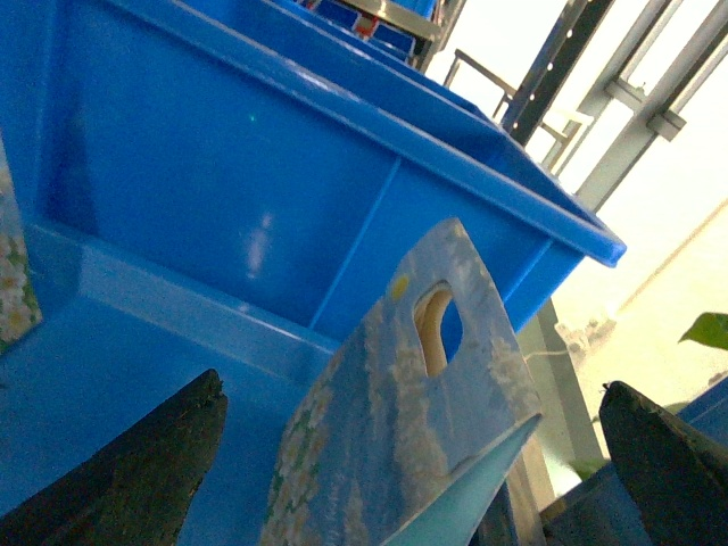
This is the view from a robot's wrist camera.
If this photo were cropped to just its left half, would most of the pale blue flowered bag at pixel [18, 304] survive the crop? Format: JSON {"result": "yes"}
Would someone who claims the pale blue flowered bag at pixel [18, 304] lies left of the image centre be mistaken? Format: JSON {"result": "no"}
